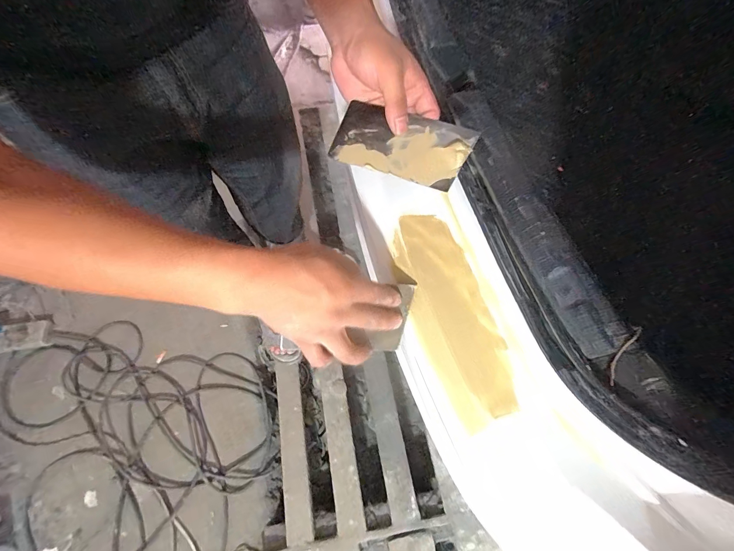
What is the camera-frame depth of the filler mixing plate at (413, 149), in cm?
34.1
